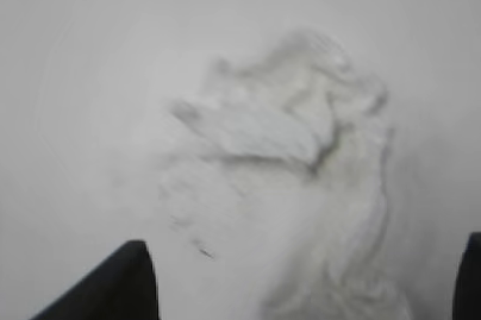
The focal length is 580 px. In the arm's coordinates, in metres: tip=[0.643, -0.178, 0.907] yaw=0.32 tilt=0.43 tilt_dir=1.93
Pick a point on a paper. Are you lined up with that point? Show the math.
Paper: at (316, 208)
Where the gripper would land: (307, 226)
Gap right in the image ≈ 0.003 m
Gap up in the image ≈ 0.007 m
Image right, in the arm's axes = (cos(yaw), sin(yaw)) = (cos(0.32), sin(0.32)) = (0.949, 0.315)
Image up, in the arm's axes = (-sin(yaw), cos(yaw)) = (-0.315, 0.949)
Move = gap right · image right + gap up · image up = 0.003 · (0.949, 0.315) + 0.007 · (-0.315, 0.949) = (0.001, 0.008) m
Goal = tip + move = (0.643, -0.178) + (0.001, 0.008) = (0.644, -0.170) m
Length of the move = √(0.001² + 0.008²) = 0.008 m
Lined up (within 0.02 m)? 0.008 < 0.02, so yes
